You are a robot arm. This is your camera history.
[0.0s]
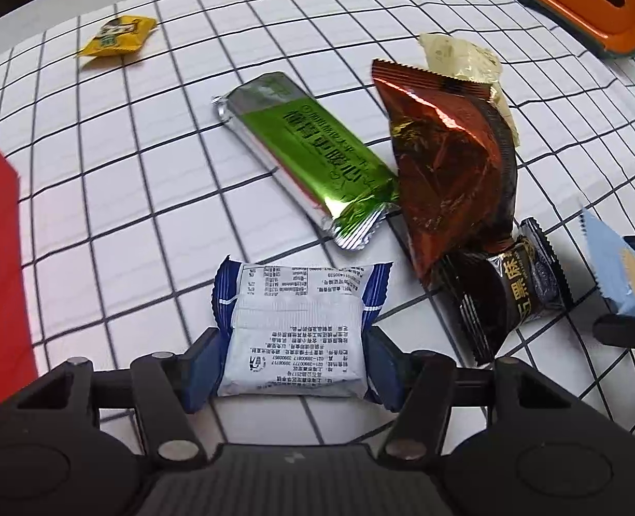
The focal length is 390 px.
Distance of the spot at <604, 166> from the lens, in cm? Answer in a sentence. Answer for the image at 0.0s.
Relative to the camera, the spot at <604, 166> sits at a depth of 24.1 cm.
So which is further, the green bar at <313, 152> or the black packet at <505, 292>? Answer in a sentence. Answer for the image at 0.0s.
Depth comparison of the green bar at <313, 152> and the black packet at <505, 292>: the farther is the green bar.
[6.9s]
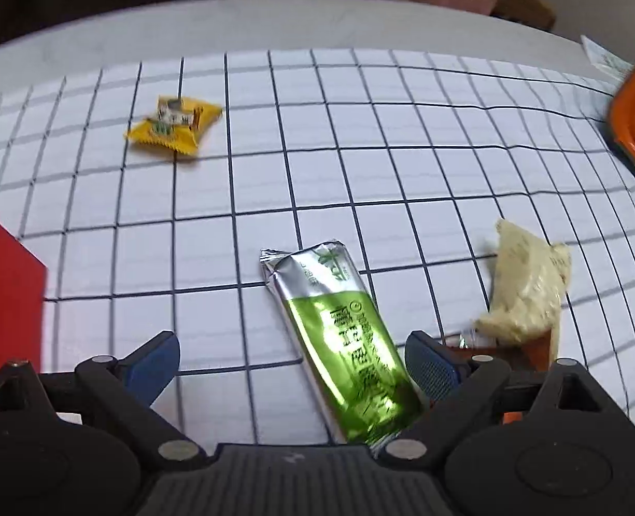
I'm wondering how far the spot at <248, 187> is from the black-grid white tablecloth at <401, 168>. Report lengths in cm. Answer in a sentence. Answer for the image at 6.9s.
The estimated distance from the spot at <248, 187> to the black-grid white tablecloth at <401, 168> is 10.8 cm.
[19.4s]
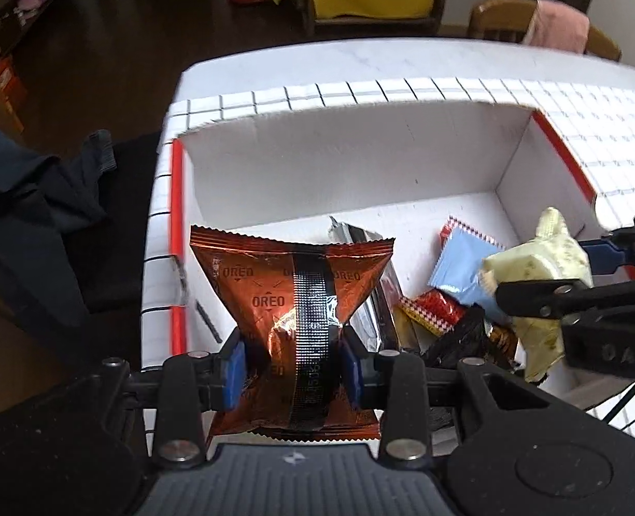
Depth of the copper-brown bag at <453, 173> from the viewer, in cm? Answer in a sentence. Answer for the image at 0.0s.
Seen from the camera, the copper-brown bag at <453, 173> lies at a depth of 15.7 cm.
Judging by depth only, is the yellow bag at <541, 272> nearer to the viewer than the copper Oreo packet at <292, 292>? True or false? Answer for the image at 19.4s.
false
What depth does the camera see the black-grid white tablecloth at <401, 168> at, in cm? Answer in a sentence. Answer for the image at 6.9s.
The black-grid white tablecloth at <401, 168> sits 26.7 cm from the camera.
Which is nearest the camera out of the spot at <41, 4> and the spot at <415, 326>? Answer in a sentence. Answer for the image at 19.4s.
Comparing the spot at <41, 4> and the spot at <415, 326>, the smaller distance from the camera belongs to the spot at <415, 326>.
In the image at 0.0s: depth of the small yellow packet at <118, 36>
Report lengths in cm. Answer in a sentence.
In camera coordinates, the small yellow packet at <118, 36> has a depth of 22.1 cm.
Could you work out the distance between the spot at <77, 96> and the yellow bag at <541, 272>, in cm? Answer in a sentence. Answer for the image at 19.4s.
The estimated distance from the yellow bag at <541, 272> to the spot at <77, 96> is 213.6 cm.
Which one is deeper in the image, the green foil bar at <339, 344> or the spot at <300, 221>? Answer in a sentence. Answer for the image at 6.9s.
From the camera's viewpoint, the farther of the spot at <300, 221> and the green foil bar at <339, 344> is the spot at <300, 221>.
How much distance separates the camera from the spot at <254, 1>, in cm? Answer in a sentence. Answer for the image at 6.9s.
From the lens, the spot at <254, 1> is about 34.5 cm away.
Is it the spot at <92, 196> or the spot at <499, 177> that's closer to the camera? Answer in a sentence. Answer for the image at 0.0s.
Between the spot at <92, 196> and the spot at <499, 177>, the lens is nearest to the spot at <499, 177>.
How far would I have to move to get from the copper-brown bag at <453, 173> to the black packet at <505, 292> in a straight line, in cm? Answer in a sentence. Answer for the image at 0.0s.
Taking depth into account, the copper-brown bag at <453, 173> and the black packet at <505, 292> are 5.7 cm apart.
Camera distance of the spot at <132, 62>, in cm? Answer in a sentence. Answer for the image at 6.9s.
The spot at <132, 62> has a depth from the camera of 28.5 cm.
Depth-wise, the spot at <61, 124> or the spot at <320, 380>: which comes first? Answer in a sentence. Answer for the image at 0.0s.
Measured from the camera, the closer of the spot at <61, 124> and the spot at <320, 380> is the spot at <320, 380>.
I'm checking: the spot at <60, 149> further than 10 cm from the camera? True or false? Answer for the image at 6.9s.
true
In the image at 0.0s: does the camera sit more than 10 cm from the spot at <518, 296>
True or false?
true
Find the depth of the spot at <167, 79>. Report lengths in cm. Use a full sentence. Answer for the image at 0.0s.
The distance between the camera and the spot at <167, 79> comes out to 23.2 cm.
